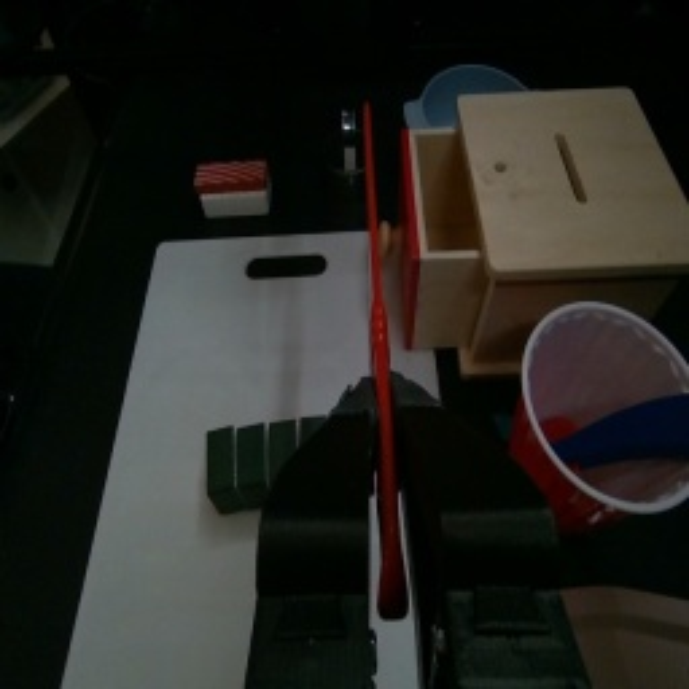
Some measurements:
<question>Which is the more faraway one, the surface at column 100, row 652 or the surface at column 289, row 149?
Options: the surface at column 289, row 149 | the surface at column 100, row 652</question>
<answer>the surface at column 289, row 149</answer>
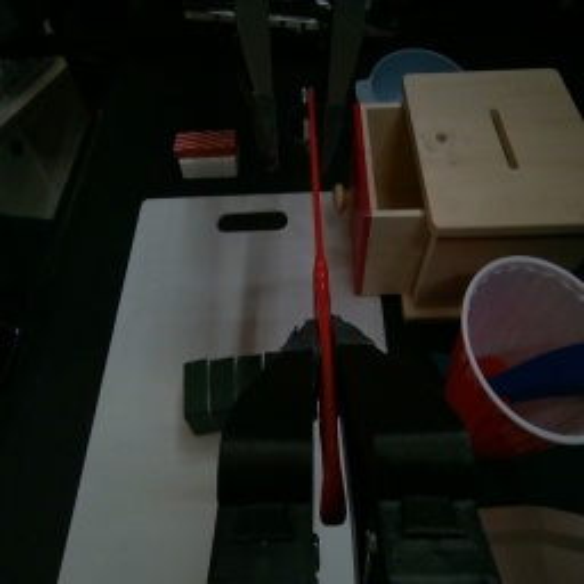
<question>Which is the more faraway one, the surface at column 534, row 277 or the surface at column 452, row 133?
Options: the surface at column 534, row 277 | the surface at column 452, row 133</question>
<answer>the surface at column 452, row 133</answer>
